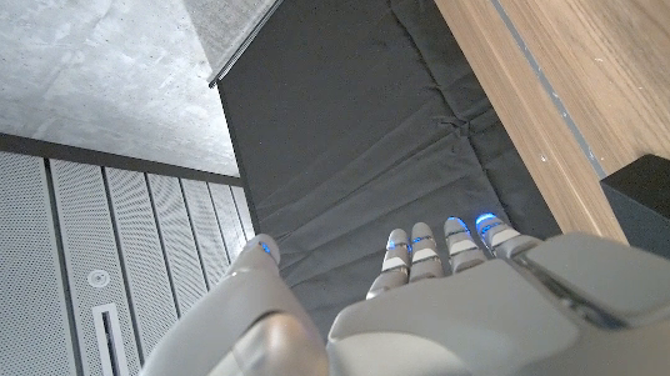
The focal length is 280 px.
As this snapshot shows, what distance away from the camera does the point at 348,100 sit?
89.7cm

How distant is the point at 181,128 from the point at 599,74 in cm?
168.5

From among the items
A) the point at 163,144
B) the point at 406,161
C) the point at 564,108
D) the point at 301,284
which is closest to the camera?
the point at 564,108

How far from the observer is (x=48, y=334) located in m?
1.003

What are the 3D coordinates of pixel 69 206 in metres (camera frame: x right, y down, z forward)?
(-1.136, 0.079, 1.248)

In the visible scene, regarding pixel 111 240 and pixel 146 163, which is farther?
pixel 146 163

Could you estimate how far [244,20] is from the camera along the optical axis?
117.3 cm

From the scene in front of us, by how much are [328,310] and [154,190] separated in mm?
1283

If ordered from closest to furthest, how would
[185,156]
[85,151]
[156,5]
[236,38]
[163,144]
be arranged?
[156,5]
[236,38]
[85,151]
[163,144]
[185,156]

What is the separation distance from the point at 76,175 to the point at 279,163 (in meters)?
1.018

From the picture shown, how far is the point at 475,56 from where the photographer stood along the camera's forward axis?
547 millimetres

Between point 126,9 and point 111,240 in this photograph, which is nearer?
point 126,9

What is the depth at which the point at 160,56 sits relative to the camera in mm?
1172

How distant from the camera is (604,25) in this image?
0.673 ft

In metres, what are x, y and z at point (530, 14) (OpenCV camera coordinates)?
(0.208, -0.168, 0.295)

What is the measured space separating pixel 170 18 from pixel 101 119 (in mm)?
583

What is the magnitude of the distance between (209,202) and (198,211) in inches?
4.38

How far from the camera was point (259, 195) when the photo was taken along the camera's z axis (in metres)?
1.066

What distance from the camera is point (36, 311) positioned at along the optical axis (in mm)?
1012

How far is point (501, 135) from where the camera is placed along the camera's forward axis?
64.0cm

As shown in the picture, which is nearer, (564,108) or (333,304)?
(564,108)

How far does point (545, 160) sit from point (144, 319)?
1566mm

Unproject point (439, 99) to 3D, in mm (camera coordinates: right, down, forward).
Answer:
(276, -212, 731)
